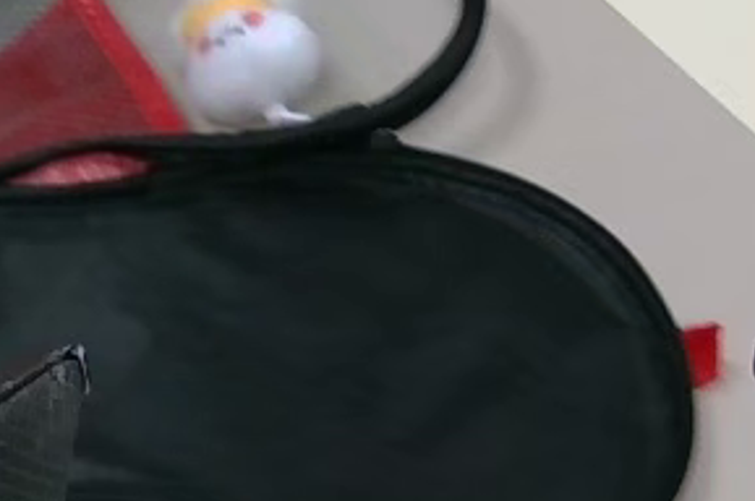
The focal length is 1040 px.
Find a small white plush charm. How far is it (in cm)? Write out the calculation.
Location: (252, 53)
Edges: (187, 49), (318, 43)
Apparent size = √((318 − 187)² + (49 − 43)²) = 131 px
Real size ≈ 4.6 cm
Distance from the camera = focal length × real size / apparent size = 1040 × 4.6 / 131 = 36.5 cm
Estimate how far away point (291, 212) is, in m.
0.327
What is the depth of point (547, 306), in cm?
32.7
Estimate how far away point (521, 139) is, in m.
0.382
